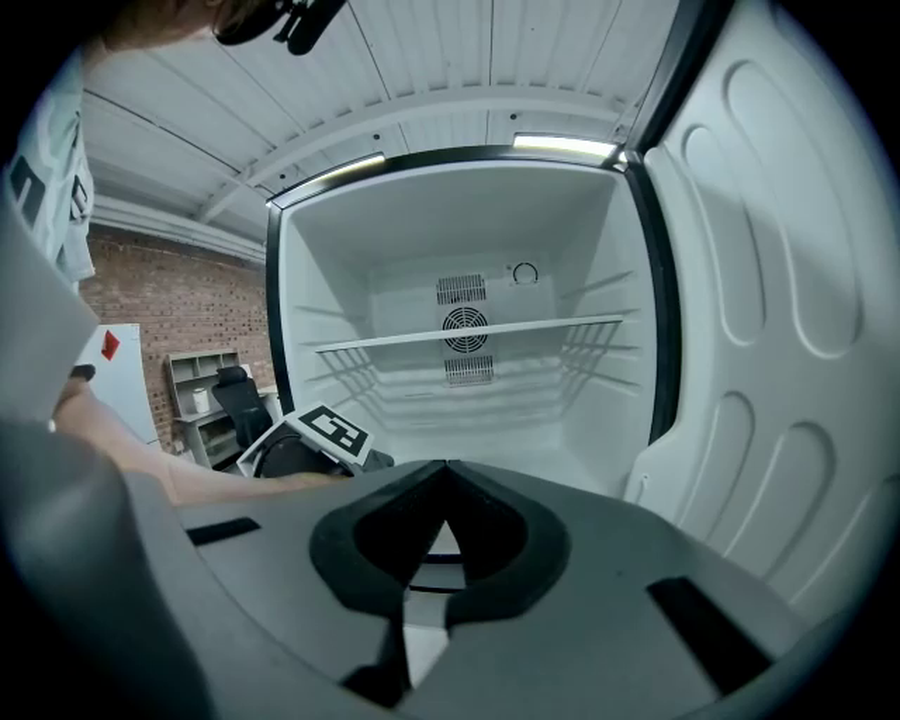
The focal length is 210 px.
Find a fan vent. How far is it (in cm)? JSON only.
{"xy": [464, 371], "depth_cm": 38.5}
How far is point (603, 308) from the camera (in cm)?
22.8
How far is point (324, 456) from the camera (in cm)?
13.0
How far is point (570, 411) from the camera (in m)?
0.342
